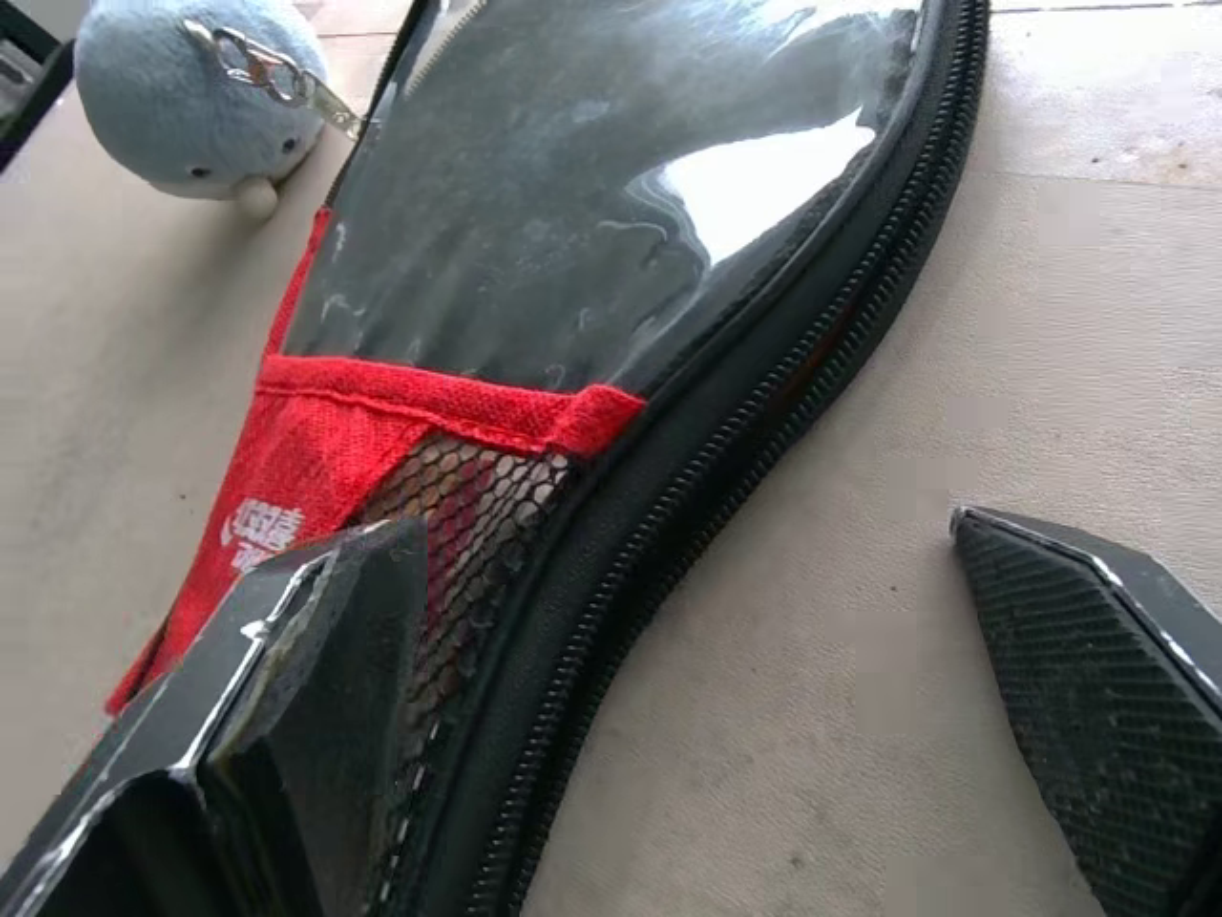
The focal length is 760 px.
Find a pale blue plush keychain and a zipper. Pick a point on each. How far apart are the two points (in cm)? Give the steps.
Pale blue plush keychain: pixel (193, 98), depth ≈ 22.1 cm
Zipper: pixel (764, 409), depth ≈ 10.4 cm
Gap across the image ≈ 17.5 cm
Depth gap = 22.1 - 10.4 = 11.7 cm
Straight-line distance = √(gap across the image² + depth gap²) = √(17.5² + 11.7²) = 21.1 cm
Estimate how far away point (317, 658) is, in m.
0.06
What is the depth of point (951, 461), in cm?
10.5
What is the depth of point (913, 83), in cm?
11.0
